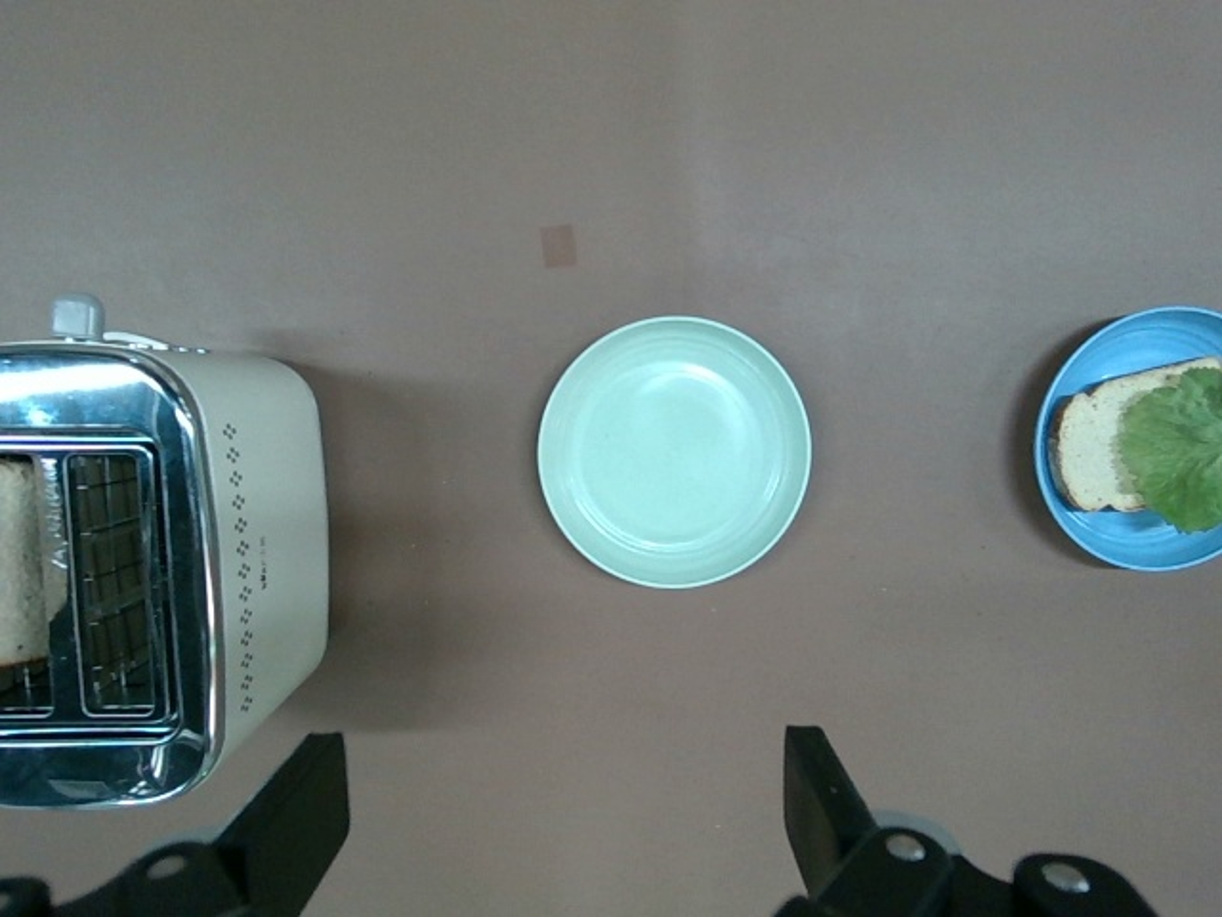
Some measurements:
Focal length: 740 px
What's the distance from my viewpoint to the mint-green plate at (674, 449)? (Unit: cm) About 55.6 centimeters from the camera.
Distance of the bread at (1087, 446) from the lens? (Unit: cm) I'd say 55.1 centimeters.
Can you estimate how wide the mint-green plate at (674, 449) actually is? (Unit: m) About 0.201 meters, judging by the image.
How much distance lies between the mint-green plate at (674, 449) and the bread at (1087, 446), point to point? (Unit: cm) It's about 31.0 centimeters.
